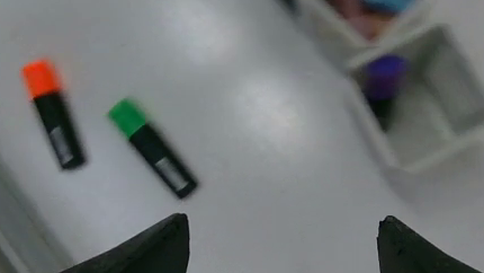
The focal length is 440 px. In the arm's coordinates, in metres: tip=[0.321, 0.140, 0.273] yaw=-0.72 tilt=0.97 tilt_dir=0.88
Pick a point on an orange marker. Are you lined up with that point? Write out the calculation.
Orange marker: pixel (39, 75)
Where the gripper would land if it went straight down: (308, 216)
Offset right in the picture ≈ -0.257 m
Offset up in the picture ≈ 0.132 m
Picture right, in the arm's axes = (cos(yaw), sin(yaw)) = (cos(-0.72), sin(-0.72)) = (0.752, -0.659)
Picture up, in the arm's axes = (-sin(yaw), cos(yaw)) = (0.659, 0.752)
Move = offset right × picture right + offset up × picture up = -0.257 × (0.752, -0.659) + 0.132 × (0.659, 0.752) = (-0.106, 0.269) m
Goal = tip + move = (0.321, 0.140) + (-0.106, 0.269) = (0.215, 0.409) m
Distance to move = √((-0.106)² + 0.269²) = 0.289 m
Lined up (within 0.02 m)? 0.289 ≥ 0.02, so no
